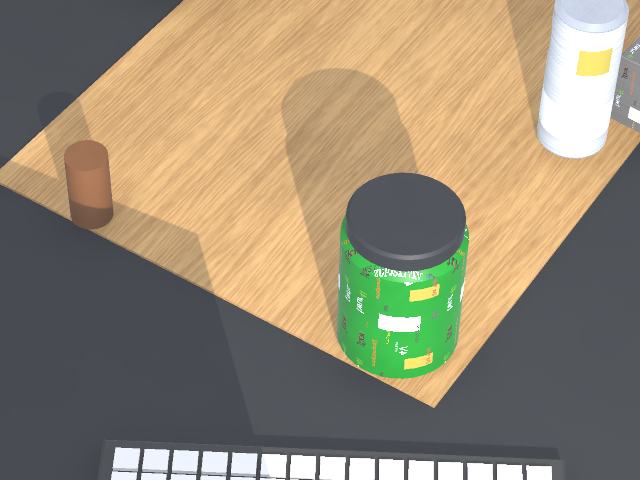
Q1. Less than 0.7 m from the camera: is that where the surface at (484, 220) is? Reply YES or NO.
A1. NO

Q2. At what distance from the camera does the cylinder near (88, 184) appear? (in metres) Use a full sentence.
A2. Along the camera's viewing axis, the cylinder near (88, 184) is 1.35 m out.

Q3. How far is the surface at (495, 147) from me, looking through this camera? (in metres) Use a full sentence.
A3. The camera sees the surface at (495, 147) at a depth of 1.45 m.

Q4. In this picture, how far from the camera is the jar near (401, 275)? (in metres) Use a full sentence.
A4. Along the camera's viewing axis, the jar near (401, 275) is 1.22 m out.

Q5. Nearer to camera: the surface at (510, 26), or the surface at (279, 458)? Use a full sentence.
A5. Looking at the surface at (510, 26) and the surface at (279, 458), what sits nearer the lens is the surface at (279, 458).

Q6. Find the distance between the jar near (401, 275) and the cylinder near (88, 184). (in metres) Use a full sentence.
A6. The direct distance between the jar near (401, 275) and the cylinder near (88, 184) works out to 0.26 m.

Q7. Tell me the distance between the surface at (510, 26) and the surface at (430, 201). (in metres) Use a full sentence.
A7. The segment joining the surface at (510, 26) and the surface at (430, 201) has a length of 0.35 m.

